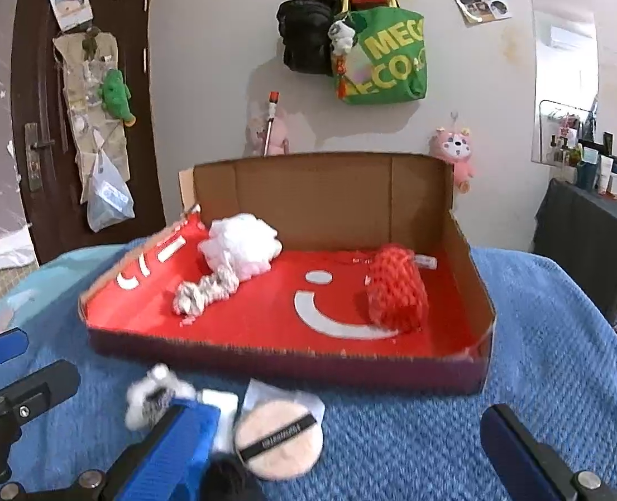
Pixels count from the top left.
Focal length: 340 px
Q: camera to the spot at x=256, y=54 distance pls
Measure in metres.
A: 1.299
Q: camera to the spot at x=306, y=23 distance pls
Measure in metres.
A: 1.005
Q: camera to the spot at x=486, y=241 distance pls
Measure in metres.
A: 1.312
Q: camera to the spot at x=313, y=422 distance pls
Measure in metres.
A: 0.192
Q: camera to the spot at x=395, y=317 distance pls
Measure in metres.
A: 0.289
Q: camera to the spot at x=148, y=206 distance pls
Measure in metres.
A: 1.608
